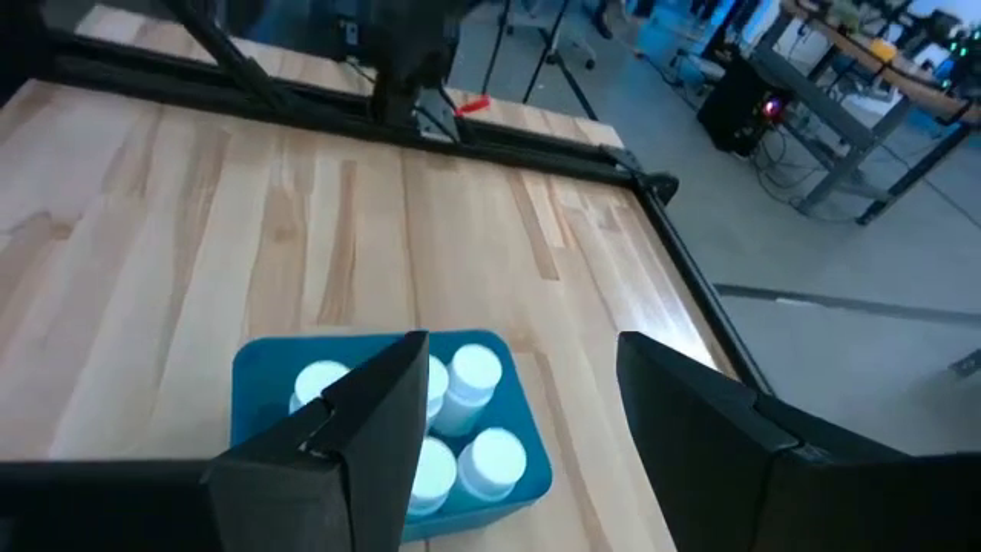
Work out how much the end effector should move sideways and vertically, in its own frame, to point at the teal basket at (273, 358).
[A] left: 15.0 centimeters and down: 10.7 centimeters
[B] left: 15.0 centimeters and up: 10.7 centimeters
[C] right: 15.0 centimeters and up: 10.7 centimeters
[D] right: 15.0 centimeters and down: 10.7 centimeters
[A] left: 15.0 centimeters and down: 10.7 centimeters
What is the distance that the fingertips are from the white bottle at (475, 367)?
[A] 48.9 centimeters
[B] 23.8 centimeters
[B] 23.8 centimeters
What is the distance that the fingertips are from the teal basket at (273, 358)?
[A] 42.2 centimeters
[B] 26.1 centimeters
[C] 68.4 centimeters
[B] 26.1 centimeters
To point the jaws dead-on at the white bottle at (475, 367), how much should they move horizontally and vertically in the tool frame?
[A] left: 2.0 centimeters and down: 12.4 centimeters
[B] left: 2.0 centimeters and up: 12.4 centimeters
[A] left: 2.0 centimeters and down: 12.4 centimeters
